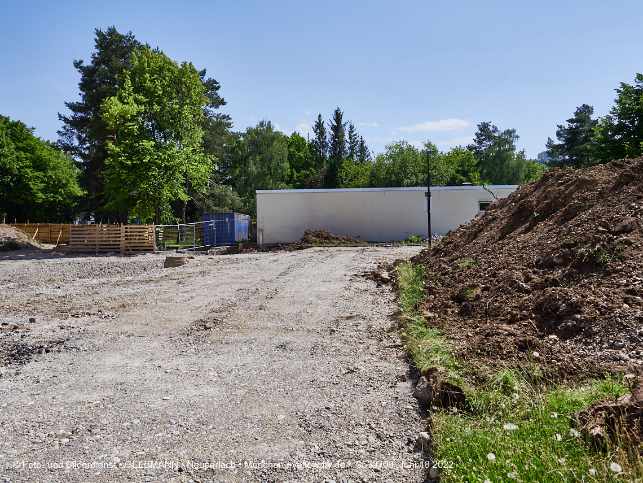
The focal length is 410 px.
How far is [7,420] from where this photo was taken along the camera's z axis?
3.17 metres

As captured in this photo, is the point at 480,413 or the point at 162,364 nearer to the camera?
the point at 480,413

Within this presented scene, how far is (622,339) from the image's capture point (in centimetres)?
355

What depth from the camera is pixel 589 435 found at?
7.77 feet

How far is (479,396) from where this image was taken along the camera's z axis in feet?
10.5

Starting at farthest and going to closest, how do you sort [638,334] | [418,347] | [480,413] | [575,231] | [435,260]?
[435,260]
[575,231]
[418,347]
[638,334]
[480,413]

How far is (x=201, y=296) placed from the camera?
8.31 m

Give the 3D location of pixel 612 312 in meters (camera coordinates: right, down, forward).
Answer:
(2.71, 0.66, 3.87)

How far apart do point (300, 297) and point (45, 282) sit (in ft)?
24.7

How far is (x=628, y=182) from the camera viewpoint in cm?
609

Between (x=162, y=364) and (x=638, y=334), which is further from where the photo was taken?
(x=162, y=364)

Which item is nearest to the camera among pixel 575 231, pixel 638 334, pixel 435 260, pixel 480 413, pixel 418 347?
pixel 480 413

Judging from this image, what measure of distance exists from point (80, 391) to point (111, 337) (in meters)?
1.92

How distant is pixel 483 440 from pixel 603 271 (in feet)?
9.97

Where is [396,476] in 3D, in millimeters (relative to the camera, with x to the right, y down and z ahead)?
(446, 1389, 2453)

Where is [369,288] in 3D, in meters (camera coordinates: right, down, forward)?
(1.01, 0.99, 8.70)

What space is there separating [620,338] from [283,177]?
4256 centimetres

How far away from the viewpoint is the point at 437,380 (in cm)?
341

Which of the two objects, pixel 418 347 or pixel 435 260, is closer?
pixel 418 347

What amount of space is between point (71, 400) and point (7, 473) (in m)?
1.08

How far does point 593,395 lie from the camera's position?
2934mm

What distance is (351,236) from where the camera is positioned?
26219 millimetres

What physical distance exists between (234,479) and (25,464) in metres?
1.33
